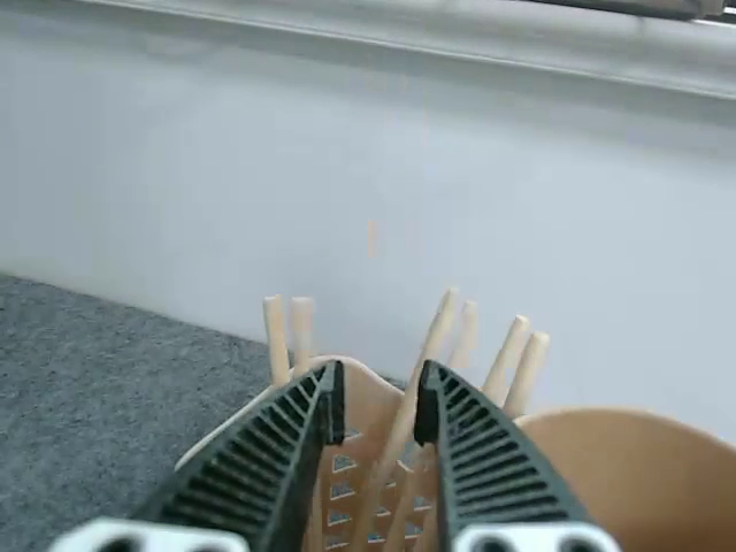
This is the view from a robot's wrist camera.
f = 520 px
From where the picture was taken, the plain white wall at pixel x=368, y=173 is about 33.6cm away.
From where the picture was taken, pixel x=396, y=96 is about 30.6cm away.
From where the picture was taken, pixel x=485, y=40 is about 25.1cm away.
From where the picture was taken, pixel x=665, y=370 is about 34.5cm away.
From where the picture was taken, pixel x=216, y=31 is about 31.8cm away.
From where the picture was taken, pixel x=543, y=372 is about 37.2cm away.
